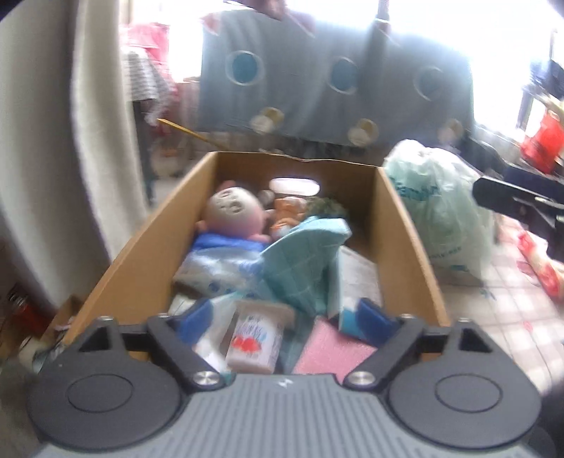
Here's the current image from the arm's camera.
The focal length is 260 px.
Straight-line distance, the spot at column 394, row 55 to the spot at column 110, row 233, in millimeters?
About 1602 mm apart.
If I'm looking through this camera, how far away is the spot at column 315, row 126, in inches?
56.7 in from the camera.
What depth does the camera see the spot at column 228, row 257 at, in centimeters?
Approximately 30.5 cm.
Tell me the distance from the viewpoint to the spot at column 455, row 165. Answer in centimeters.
The spot at column 455, row 165 sits about 34.5 cm away.
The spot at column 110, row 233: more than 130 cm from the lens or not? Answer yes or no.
No.
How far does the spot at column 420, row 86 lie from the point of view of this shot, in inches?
It's 45.9 in away.
